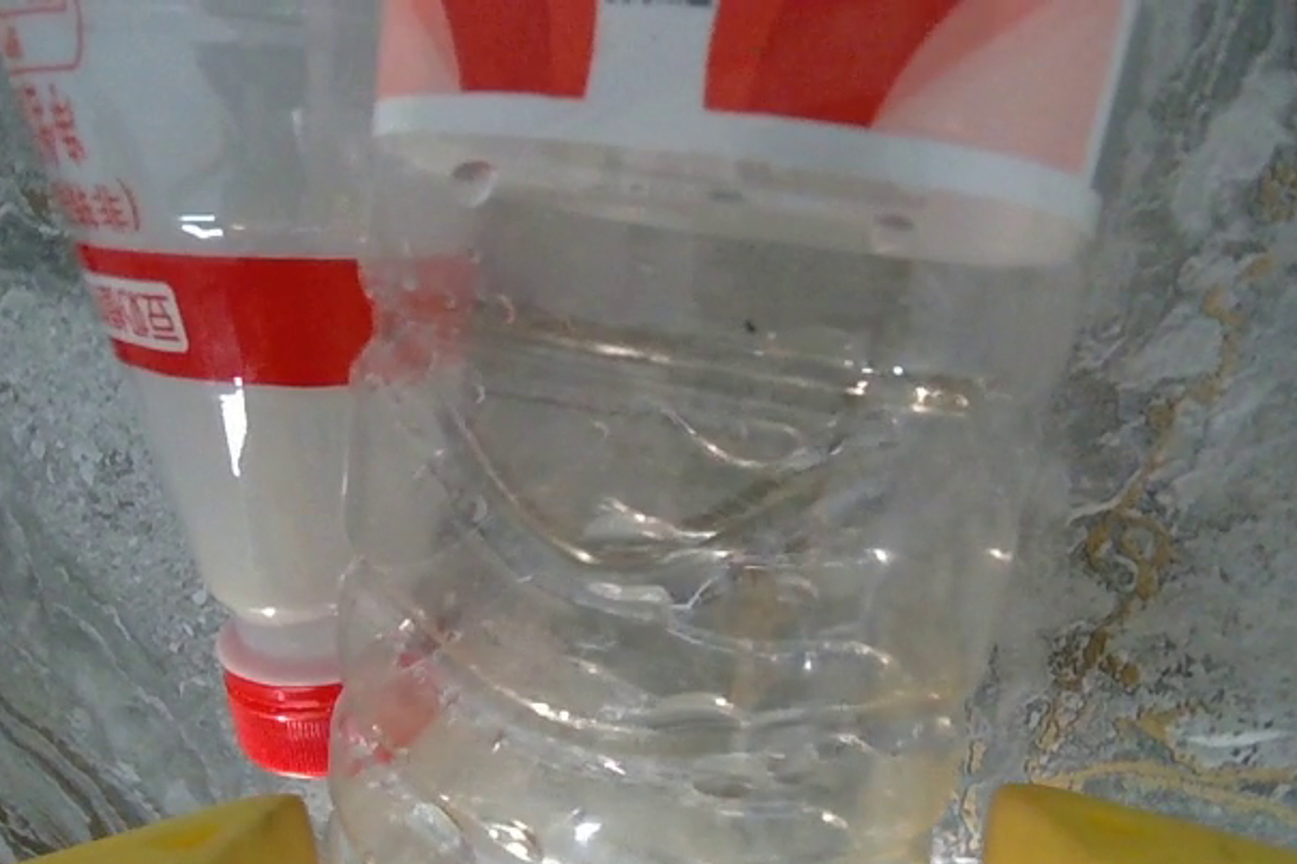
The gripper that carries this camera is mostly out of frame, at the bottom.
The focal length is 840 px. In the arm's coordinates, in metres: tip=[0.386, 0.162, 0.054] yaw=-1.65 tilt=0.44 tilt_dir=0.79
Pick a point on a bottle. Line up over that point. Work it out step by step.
Bottle: pixel (198, 166)
Where the gripper would land: (665, 810)
Offset right in the image ≈ -0.041 m
Offset up in the image ≈ 0.072 m
Image right, in the arm's axes = (cos(yaw), sin(yaw)) = (cos(-1.65), sin(-1.65)) = (-0.079, -0.997)
Image up, in the arm's axes = (-sin(yaw), cos(yaw)) = (0.997, -0.079)
Move = offset right × image right + offset up × image up = -0.041 × (-0.079, -0.997) + 0.072 × (0.997, -0.079) = (0.075, 0.035) m
New position = tip + move = (0.386, 0.162) + (0.075, 0.035) = (0.461, 0.197) m
Distance to move = √(0.075² + 0.035²) = 0.083 m
Lined up to begin with (within 0.02 m)? 0.083 ≥ 0.02, so no
